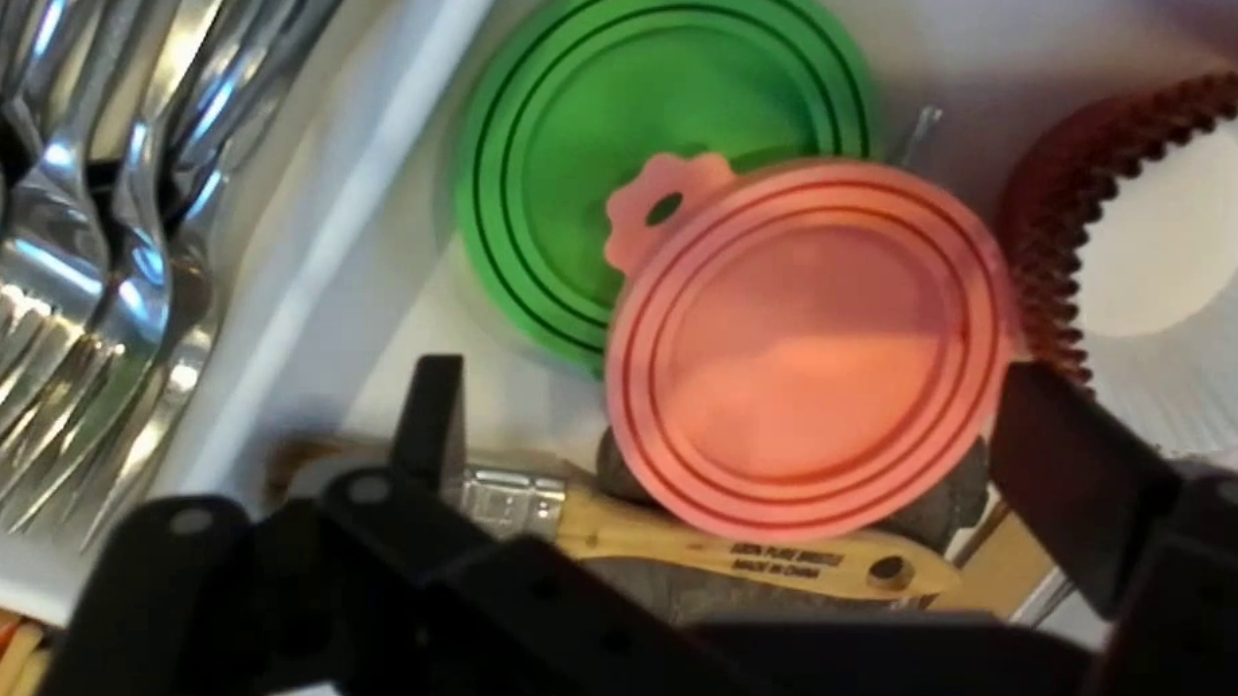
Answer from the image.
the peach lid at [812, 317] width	3.5 inches.
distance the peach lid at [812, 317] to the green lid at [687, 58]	2.4 inches.
